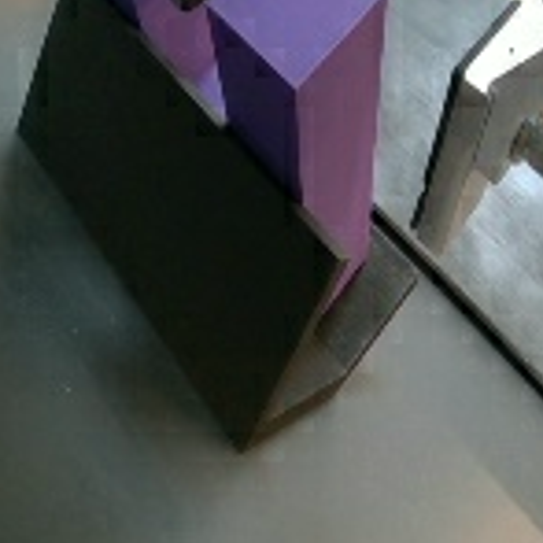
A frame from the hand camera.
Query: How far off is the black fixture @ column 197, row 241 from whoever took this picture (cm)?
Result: 16.0 centimeters or so.
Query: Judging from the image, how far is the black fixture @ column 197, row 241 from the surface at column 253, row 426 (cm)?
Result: About 4.0 centimeters.
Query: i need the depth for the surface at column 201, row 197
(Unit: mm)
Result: 158 millimeters or so.
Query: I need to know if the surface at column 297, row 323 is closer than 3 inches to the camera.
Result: No
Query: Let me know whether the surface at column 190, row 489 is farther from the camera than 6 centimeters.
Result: Yes
